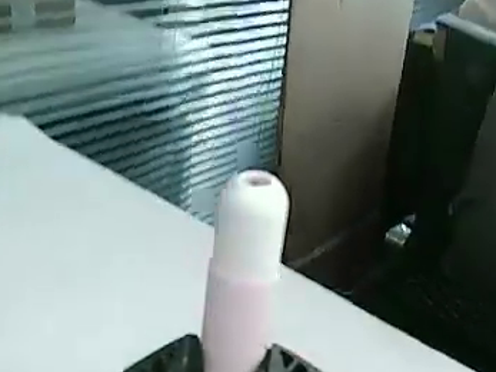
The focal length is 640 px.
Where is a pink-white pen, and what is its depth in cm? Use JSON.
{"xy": [252, 221], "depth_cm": 12.7}
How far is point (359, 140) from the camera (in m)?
1.38
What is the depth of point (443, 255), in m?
0.84
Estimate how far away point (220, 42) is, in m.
1.05
